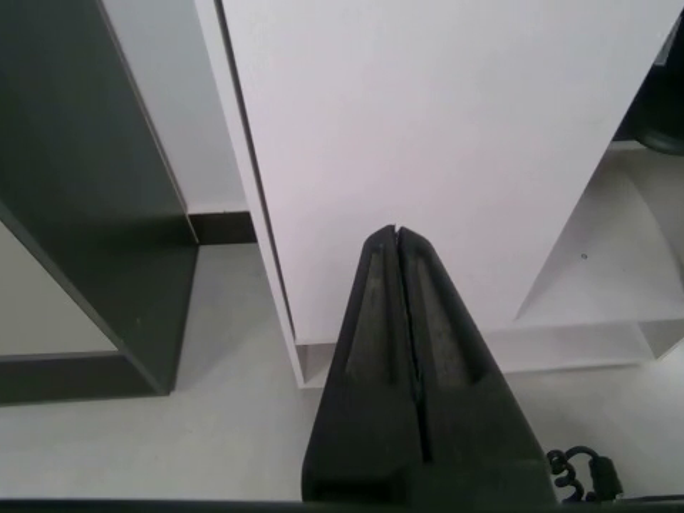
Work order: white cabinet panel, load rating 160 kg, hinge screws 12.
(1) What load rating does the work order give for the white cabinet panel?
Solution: The work order gives a load rating of 160 kg.
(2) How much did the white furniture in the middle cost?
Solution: The photo can't show what the white furniture cost, so I can't tell.
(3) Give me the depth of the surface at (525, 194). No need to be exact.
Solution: 0.25 metres
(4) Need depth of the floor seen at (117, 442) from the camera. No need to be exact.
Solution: 0.43 metres
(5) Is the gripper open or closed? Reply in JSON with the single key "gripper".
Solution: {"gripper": "closed"}
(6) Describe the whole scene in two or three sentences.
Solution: A black gripper points toward a piece of white furniture with a large flat panel, standing on a pale grey floor. On the left is another piece of furniture with a dark grey side, and on the right are open white compartments with a black object near the top edge. A coiled black cable lies near the bottom right.
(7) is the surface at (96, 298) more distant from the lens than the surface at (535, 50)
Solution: Yes
